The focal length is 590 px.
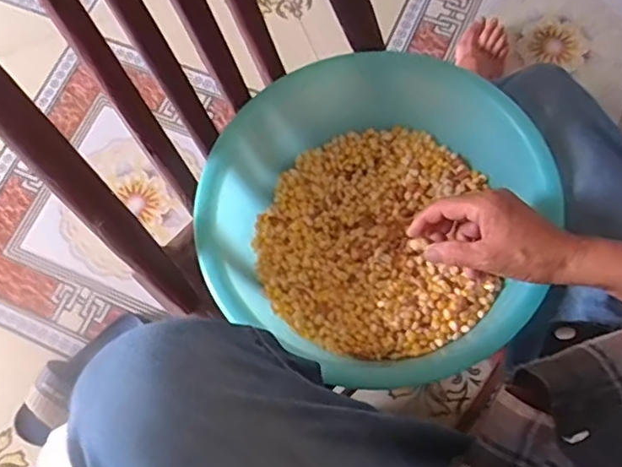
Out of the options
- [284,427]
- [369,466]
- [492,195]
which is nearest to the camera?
[284,427]

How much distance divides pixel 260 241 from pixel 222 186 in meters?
0.07

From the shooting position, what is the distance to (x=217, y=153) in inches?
23.56

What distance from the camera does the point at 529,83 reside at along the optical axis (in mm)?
621

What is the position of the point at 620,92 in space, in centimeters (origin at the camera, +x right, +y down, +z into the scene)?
(57.9, -26.2, 112.1)

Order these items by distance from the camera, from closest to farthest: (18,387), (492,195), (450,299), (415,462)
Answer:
(415,462) → (492,195) → (450,299) → (18,387)

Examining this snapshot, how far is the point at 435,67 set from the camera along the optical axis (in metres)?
0.61

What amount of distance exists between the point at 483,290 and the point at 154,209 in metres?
0.66

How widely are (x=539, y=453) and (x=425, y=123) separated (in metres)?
0.40

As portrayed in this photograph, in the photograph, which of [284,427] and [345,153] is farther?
[345,153]

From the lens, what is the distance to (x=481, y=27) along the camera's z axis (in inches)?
44.15

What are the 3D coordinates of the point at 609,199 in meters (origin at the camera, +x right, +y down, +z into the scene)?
(0.274, -0.030, 0.544)

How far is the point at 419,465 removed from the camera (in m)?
0.39

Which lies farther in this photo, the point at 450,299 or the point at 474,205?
the point at 450,299

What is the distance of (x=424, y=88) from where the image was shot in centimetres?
62.6

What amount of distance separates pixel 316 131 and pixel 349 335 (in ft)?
0.81

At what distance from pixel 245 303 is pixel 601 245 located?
31.0cm

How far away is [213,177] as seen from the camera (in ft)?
1.96

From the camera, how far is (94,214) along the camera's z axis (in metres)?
0.51

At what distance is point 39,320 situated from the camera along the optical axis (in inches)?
38.42

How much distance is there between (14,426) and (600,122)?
3.024 feet

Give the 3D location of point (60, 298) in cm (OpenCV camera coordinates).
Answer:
(-42.1, 11.0, 99.2)

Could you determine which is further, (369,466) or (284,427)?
(369,466)
